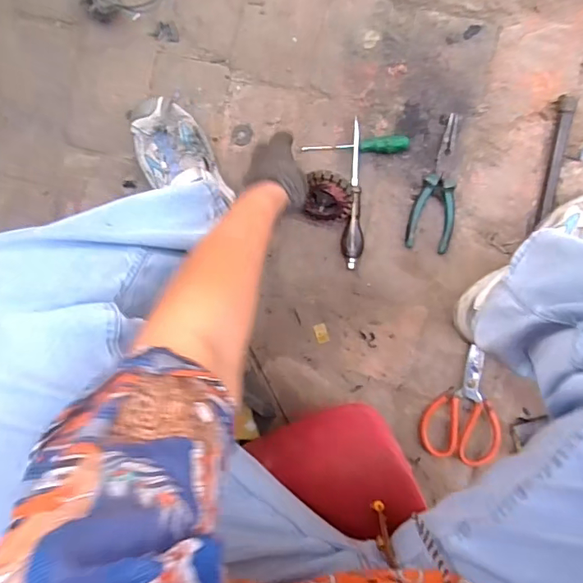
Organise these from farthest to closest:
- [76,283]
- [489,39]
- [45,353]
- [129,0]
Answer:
[129,0]
[489,39]
[76,283]
[45,353]

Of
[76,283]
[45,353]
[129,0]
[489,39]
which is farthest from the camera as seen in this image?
[129,0]

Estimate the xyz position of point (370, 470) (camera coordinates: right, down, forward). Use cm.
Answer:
(8.7, 19.7, 52.9)

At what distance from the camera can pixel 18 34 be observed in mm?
724

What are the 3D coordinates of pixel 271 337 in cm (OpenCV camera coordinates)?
(-3.1, 7.1, 73.7)

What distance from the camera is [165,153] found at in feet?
2.148

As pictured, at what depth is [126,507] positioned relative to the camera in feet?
0.613

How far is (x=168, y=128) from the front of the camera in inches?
26.03

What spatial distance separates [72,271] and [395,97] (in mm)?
522

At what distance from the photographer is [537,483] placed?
1.021 ft

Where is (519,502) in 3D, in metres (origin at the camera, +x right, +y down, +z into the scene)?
(0.153, 0.141, 0.321)

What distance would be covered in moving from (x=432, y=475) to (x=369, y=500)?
10.67 inches

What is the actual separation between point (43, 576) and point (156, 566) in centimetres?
3.6

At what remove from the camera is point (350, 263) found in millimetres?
696

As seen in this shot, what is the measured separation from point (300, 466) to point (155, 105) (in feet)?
1.703

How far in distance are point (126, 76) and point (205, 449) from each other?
657 mm

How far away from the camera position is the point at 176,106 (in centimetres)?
69.0

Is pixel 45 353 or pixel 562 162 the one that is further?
pixel 562 162

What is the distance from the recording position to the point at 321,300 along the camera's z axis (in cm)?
72.3

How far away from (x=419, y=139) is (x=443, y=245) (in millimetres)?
155

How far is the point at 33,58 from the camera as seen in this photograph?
726 millimetres

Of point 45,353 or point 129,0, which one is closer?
point 45,353

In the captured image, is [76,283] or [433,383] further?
[433,383]
